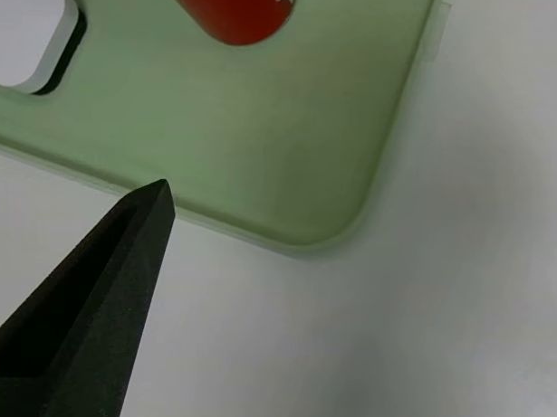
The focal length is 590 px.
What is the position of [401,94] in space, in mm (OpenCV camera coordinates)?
(59, -54, 276)

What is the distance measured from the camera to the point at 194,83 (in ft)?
1.024

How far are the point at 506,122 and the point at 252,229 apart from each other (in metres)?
0.131

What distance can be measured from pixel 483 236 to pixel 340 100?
0.310 ft

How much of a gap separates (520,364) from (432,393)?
1.60 inches

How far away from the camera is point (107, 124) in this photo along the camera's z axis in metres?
0.325

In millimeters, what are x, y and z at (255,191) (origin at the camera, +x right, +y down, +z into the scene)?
(-10, -8, 293)

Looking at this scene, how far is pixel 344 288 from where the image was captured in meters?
0.274

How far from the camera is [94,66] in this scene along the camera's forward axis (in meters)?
0.333

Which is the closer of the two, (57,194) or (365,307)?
(365,307)

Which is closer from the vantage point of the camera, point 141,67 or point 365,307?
point 365,307

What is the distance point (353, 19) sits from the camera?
29.0 centimetres

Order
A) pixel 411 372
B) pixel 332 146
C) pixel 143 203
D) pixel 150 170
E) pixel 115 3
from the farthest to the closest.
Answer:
pixel 115 3, pixel 150 170, pixel 332 146, pixel 411 372, pixel 143 203

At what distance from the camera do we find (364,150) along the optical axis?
0.279 meters

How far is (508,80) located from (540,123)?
0.025 metres

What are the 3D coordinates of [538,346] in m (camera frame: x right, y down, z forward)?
(0.113, 0.060, 0.243)

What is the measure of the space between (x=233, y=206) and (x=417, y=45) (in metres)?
0.119

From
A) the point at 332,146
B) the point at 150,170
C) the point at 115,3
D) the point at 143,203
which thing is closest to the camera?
the point at 143,203

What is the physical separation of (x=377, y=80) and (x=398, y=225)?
0.235 feet

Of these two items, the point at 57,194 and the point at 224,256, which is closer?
the point at 224,256

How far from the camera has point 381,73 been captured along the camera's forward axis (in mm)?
282

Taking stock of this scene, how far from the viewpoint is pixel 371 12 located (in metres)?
0.288

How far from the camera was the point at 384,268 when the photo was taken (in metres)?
0.270
